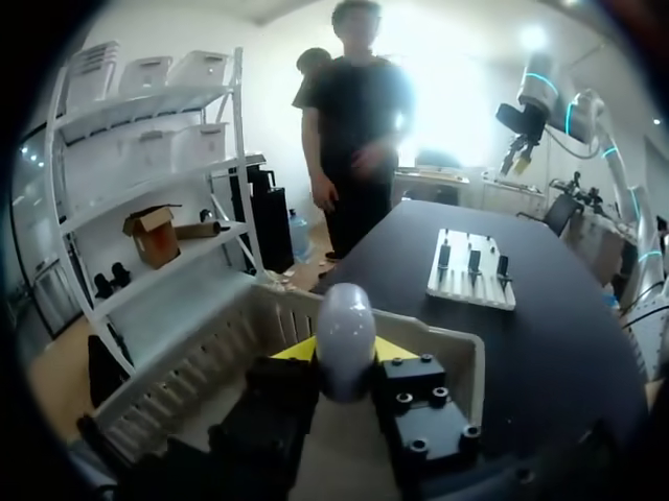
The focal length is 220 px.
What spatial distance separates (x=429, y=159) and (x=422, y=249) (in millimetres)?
2359

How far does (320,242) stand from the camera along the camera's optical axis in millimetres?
2368

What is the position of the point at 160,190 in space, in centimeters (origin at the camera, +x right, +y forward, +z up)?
(-122.7, 103.6, 43.3)

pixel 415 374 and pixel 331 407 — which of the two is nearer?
pixel 415 374

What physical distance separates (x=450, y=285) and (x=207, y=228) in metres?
1.20

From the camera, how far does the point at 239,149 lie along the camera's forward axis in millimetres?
1067

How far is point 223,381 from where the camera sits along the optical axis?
0.18 metres

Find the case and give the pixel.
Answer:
(345, 327)

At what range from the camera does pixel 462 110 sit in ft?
6.91

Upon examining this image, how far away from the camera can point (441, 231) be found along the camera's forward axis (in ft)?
1.79

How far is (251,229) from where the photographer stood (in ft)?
4.29

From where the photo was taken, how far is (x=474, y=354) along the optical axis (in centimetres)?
13.6

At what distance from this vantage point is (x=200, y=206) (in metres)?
1.36

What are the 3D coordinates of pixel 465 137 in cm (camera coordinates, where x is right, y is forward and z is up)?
(159.1, 226.1, 155.1)

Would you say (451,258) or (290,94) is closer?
(451,258)

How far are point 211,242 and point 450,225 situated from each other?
112.6 centimetres

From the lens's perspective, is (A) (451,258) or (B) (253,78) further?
(B) (253,78)
